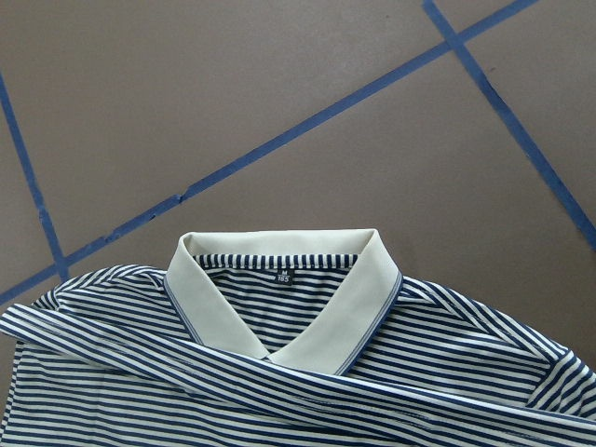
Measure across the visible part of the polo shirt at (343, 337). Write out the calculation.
Actual size ≈ 41.1 cm
Edge pixels: (15, 337), (548, 338)
Size in the image = √((548 − 15)² + (338 − 337)²) = 533 px
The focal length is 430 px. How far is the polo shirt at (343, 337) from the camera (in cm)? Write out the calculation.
Distance = focal length × actual size ÷ size in the image = 430 × 41.1 ÷ 533 = 33.2 cm
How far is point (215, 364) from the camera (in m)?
0.324
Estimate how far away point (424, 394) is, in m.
0.296
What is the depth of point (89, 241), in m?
0.387
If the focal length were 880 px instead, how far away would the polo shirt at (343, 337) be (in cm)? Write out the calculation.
Distance = focal length × actual size ÷ size in the image = 880 × 41.1 ÷ 533 = 67.9 cm
